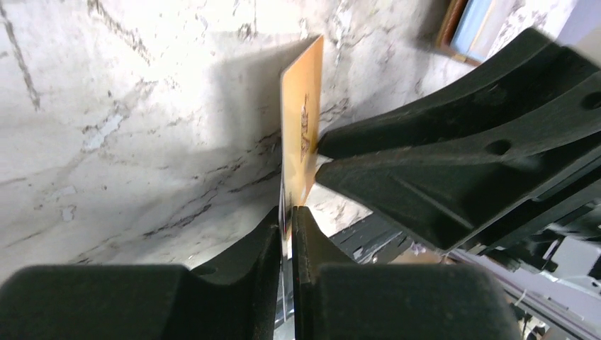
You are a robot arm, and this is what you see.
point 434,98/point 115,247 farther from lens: point 434,98
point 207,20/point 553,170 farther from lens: point 553,170
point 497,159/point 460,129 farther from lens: point 460,129
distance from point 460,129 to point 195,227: 5.8 inches
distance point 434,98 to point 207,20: 4.7 inches
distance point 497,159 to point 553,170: 0.9 inches
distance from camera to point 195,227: 5.6 inches
